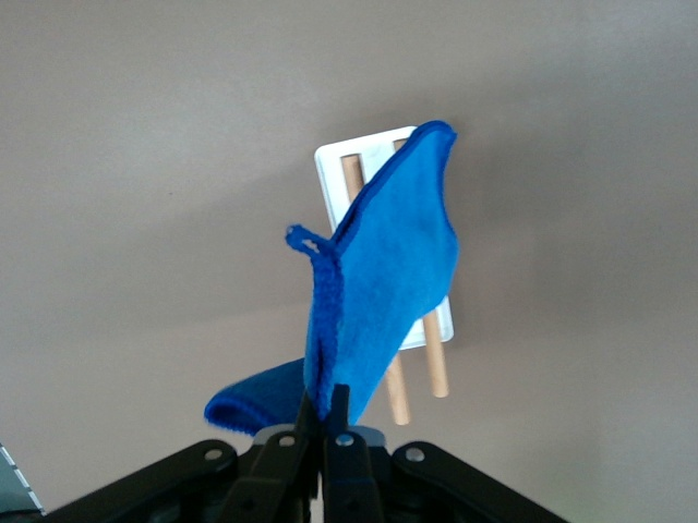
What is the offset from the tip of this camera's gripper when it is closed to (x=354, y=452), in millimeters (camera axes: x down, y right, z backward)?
(-12, 11, 51)

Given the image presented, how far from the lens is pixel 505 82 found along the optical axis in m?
0.401

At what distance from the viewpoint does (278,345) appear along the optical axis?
0.493 meters

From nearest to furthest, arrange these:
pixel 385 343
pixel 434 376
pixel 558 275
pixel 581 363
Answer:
pixel 385 343 < pixel 434 376 < pixel 558 275 < pixel 581 363

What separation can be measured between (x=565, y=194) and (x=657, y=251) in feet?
0.415

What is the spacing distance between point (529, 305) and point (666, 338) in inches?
6.84

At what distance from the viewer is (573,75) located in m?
0.399

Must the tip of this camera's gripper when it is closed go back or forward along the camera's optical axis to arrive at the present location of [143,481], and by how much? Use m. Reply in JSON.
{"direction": "back", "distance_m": 0.063}

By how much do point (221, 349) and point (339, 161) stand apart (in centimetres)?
25.7

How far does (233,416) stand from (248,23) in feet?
1.189

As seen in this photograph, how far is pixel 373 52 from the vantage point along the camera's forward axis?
393mm

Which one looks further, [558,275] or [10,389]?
[10,389]

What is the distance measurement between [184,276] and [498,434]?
43.0 cm

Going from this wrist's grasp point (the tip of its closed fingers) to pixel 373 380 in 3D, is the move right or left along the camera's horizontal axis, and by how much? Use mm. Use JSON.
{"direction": "right", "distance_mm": 20}

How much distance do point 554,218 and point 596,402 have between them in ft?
0.818

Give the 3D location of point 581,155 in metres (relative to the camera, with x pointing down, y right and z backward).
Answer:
(-0.112, 0.231, -0.423)

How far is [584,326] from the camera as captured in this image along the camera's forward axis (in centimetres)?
48.6

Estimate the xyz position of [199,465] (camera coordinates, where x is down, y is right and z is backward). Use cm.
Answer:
(5.1, -3.9, -10.7)

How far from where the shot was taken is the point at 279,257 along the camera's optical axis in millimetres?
458

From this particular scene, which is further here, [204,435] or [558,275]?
[204,435]

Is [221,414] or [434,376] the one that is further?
[434,376]

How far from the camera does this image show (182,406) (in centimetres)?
52.1

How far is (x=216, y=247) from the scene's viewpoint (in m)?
0.455

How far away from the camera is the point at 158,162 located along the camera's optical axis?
42.5 cm

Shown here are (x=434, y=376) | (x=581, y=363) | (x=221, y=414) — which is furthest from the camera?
(x=581, y=363)

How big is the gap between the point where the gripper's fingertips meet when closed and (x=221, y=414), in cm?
4.0

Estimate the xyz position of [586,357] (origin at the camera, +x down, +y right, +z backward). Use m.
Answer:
(0.109, 0.278, -0.500)
